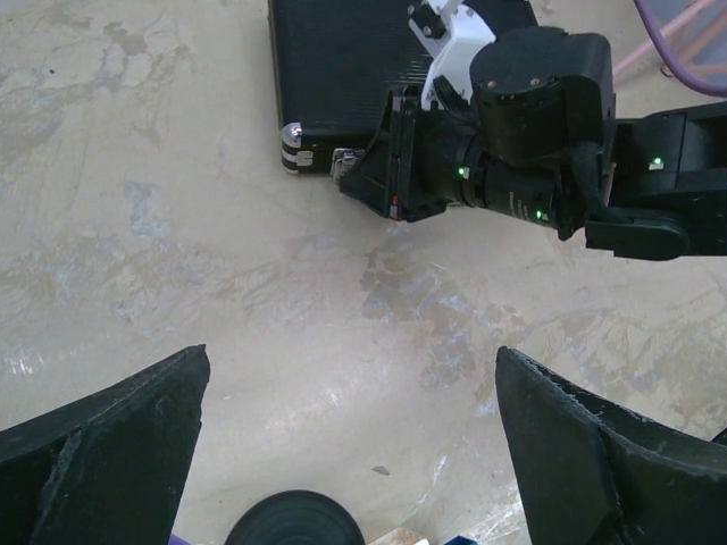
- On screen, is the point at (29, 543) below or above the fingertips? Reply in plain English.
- In the image, the point at (29, 543) is below the fingertips.
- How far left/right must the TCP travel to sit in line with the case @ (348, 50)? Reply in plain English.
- Something like 1.9 centimeters left.
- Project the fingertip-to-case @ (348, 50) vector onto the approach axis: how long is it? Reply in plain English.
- Looks like 39.3 centimeters.
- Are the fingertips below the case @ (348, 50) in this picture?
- Yes.
